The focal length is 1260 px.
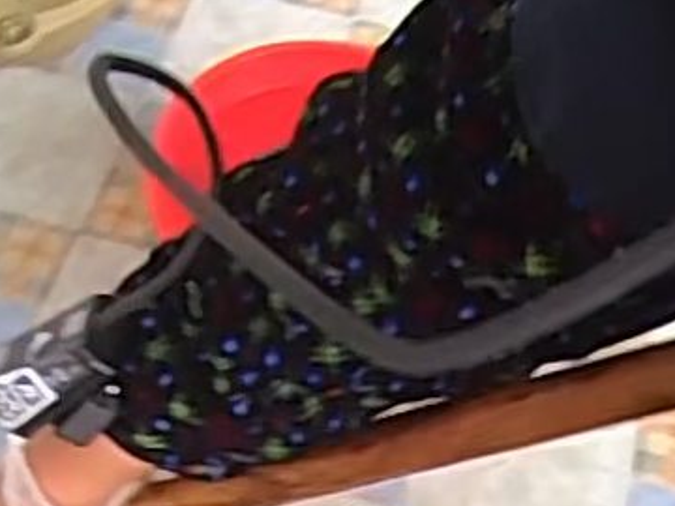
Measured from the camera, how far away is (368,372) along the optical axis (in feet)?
1.381

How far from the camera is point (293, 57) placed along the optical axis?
3.964 ft

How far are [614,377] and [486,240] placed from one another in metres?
0.083

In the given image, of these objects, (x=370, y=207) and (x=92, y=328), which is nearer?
(x=370, y=207)

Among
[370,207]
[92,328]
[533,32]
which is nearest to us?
[533,32]

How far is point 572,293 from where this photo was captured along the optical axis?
19.1 centimetres

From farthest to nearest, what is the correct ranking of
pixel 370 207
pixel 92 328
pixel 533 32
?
pixel 92 328 → pixel 370 207 → pixel 533 32

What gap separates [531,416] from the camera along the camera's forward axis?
417 millimetres

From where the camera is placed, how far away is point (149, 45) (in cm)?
156.7

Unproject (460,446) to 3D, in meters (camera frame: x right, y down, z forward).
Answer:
(0.042, 0.066, 0.437)

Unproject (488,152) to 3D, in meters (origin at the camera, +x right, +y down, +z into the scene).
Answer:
(0.041, -0.027, 0.340)

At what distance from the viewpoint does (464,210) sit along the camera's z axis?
0.347m

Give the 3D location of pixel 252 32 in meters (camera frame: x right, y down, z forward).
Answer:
(-0.109, -0.281, 1.588)

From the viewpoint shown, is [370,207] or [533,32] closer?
[533,32]

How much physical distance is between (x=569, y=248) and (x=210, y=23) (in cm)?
130.4

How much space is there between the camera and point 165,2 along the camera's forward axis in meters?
1.593

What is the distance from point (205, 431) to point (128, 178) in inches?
40.31

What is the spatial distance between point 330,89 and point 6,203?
1.085 meters

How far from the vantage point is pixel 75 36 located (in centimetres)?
148.1

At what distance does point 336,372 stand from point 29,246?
1033 mm

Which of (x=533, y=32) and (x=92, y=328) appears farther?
(x=92, y=328)

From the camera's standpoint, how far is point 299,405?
0.442m

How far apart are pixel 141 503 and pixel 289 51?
738 mm
